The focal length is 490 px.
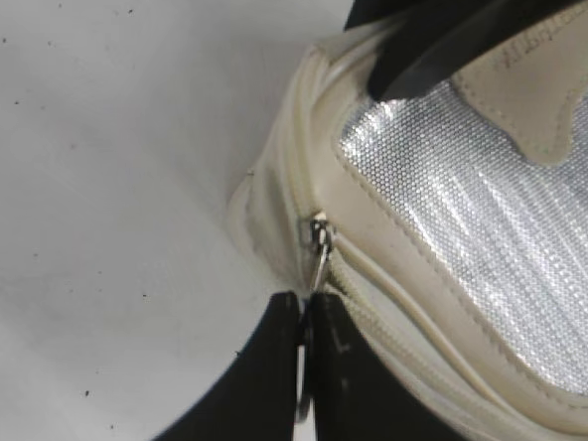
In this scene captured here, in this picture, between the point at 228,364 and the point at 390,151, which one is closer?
the point at 390,151

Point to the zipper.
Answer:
[373,315]

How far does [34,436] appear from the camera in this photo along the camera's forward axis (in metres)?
0.212

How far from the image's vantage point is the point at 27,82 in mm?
225

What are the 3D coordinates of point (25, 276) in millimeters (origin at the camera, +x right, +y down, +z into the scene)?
(-117, 24, 217)

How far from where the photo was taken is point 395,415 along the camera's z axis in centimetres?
7.2

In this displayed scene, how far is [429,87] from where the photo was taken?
131 mm

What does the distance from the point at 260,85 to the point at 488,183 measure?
0.144 metres

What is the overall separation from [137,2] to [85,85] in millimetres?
51

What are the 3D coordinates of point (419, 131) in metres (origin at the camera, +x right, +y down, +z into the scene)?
(0.036, -0.025, 0.138)

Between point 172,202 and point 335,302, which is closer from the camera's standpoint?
point 335,302

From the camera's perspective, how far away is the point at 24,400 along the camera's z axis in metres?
0.212

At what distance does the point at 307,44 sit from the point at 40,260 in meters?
0.170

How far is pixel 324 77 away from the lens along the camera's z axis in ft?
0.393

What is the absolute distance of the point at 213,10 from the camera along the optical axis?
0.251m

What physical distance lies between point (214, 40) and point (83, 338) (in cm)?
15.7

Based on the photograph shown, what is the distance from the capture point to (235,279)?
240 mm

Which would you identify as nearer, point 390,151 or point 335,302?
point 335,302
